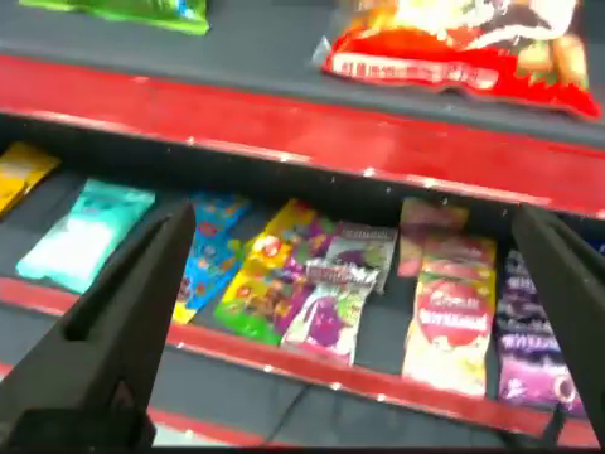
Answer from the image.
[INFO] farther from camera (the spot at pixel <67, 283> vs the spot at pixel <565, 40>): the spot at pixel <67, 283>
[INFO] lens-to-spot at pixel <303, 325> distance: 59.6 cm
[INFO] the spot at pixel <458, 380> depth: 54.8 cm
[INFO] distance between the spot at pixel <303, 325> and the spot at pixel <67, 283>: 36.5 cm
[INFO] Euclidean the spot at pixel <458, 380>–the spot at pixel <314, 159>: 42.1 cm
